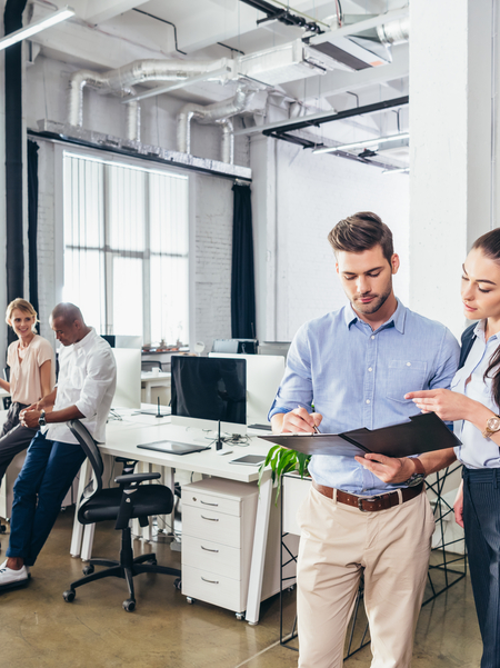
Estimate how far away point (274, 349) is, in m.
4.566
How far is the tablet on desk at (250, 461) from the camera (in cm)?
324.8
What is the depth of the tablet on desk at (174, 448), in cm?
346.3
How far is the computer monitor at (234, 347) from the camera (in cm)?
569.5
